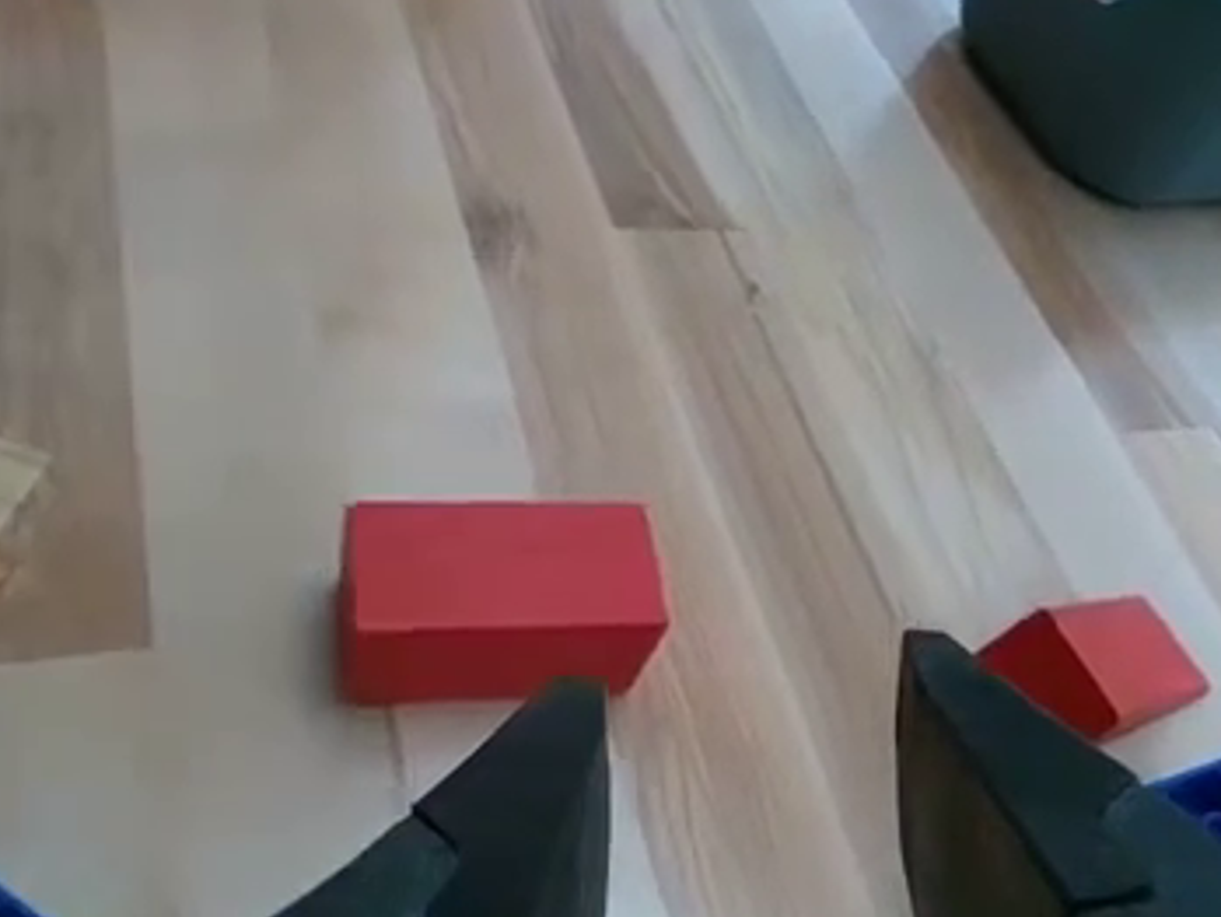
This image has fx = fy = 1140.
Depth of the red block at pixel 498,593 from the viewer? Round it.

about 8in

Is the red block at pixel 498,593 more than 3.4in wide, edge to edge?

no

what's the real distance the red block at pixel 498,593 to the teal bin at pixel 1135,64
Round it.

about 11in

